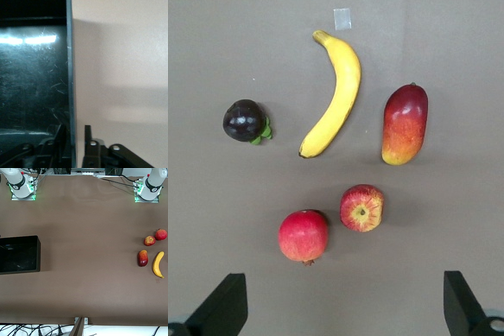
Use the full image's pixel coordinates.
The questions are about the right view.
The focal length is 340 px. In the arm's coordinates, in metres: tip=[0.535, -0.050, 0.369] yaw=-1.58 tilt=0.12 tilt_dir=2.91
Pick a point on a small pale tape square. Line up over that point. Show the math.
Small pale tape square: pixel (341, 19)
Going straight down, the gripper lands at: (368, 142)
Gap right in the picture ≈ -0.035 m
Gap up in the picture ≈ 0.187 m
Picture right, in the arm's axes = (cos(yaw), sin(yaw)) = (cos(-1.58), sin(-1.58)) = (-0.009, -1.000)
Picture up, in the arm's axes = (-sin(yaw), cos(yaw)) = (1.000, -0.009)
Move = gap right · picture right + gap up · picture up = -0.035 · (-0.009, -1.000) + 0.187 · (1.000, -0.009) = (0.187, 0.033) m
Goal = tip + move = (0.535, -0.050) + (0.187, 0.033) = (0.722, -0.017) m
Distance to move = √(0.187² + 0.033²) = 0.190 m
Lined up before the move (within 0.02 m)? 0.190 ≥ 0.02, so no
